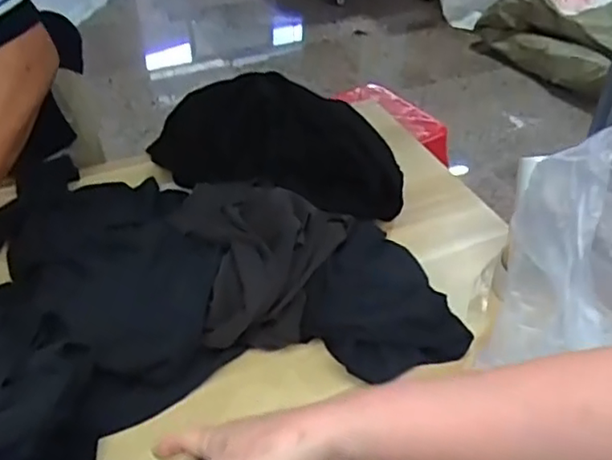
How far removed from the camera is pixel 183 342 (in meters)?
0.649

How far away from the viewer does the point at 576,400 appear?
296mm

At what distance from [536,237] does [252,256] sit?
316mm

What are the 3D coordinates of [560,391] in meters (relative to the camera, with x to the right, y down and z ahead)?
(0.122, 0.078, 0.303)

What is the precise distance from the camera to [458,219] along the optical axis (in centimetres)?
93.2

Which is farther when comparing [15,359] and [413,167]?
[413,167]

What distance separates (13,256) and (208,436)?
55.9 cm

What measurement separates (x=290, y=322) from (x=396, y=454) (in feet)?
1.344

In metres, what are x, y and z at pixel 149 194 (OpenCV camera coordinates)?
(-0.225, -0.052, 0.907)

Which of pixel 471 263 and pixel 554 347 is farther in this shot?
pixel 471 263

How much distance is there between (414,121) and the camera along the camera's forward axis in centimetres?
161.2

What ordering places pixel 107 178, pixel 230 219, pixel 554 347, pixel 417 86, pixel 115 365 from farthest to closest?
pixel 417 86
pixel 107 178
pixel 230 219
pixel 115 365
pixel 554 347

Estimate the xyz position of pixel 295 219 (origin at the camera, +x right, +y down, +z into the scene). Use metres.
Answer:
(-0.012, -0.012, 0.764)

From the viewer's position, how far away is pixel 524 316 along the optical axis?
0.624m

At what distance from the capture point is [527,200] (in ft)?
1.847

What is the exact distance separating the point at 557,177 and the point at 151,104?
227.4 cm

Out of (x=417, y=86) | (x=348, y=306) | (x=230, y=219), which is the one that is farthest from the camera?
(x=417, y=86)

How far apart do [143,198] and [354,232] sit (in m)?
0.305

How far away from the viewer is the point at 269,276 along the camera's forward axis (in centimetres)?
72.6

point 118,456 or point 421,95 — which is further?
point 421,95

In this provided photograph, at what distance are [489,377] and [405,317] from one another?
0.375 m

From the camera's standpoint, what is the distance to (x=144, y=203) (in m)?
0.865

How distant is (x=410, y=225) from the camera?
36.01 inches
